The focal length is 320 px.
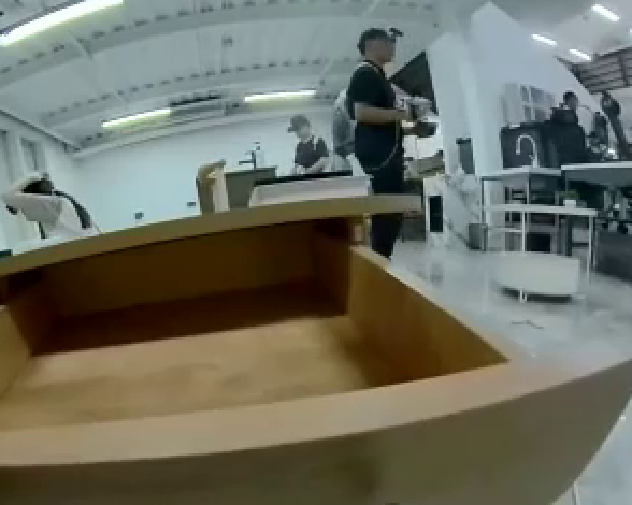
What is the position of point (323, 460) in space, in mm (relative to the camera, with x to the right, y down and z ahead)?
(6, 59, 85)

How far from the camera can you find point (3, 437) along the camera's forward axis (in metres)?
0.060

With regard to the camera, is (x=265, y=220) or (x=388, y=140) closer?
(x=265, y=220)

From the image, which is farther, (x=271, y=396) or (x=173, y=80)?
(x=173, y=80)

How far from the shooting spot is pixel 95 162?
5303 mm

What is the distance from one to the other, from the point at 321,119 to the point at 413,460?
22.831 ft

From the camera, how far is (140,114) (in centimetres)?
499.3

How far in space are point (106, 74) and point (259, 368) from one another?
206.99 inches

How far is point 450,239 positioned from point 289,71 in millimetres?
3513

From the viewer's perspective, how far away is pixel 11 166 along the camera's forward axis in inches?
136.38

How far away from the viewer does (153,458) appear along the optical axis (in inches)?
2.65

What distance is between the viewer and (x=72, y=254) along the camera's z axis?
216 millimetres

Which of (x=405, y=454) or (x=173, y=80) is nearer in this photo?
(x=405, y=454)

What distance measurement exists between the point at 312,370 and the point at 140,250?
0.236 meters

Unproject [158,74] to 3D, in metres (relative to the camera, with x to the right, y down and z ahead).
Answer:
(-2.064, -2.793, 4.454)

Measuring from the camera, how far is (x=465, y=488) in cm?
11.2

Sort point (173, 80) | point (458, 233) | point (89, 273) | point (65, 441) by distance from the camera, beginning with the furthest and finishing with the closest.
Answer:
point (173, 80)
point (458, 233)
point (89, 273)
point (65, 441)

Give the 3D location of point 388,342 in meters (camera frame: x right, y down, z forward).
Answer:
(0.056, 0.065, 0.251)

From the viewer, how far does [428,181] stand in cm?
426.8

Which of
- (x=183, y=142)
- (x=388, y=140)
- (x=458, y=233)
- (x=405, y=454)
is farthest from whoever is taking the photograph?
(x=183, y=142)

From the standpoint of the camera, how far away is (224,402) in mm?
191

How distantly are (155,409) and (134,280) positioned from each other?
20.5 centimetres

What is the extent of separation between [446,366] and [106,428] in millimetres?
178
